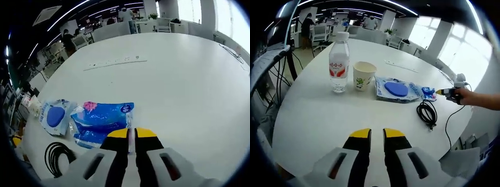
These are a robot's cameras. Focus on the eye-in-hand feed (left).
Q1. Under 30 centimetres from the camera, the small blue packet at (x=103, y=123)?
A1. yes

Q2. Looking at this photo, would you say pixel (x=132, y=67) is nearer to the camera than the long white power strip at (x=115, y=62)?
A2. yes

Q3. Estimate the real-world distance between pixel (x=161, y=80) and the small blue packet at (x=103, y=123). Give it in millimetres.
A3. Straight line: 182 millimetres.

